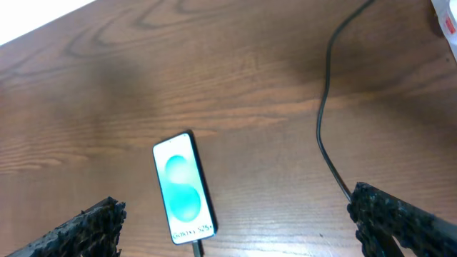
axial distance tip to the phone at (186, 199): 0.20 m
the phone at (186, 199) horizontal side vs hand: left
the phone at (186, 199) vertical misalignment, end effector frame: down 0.17 m
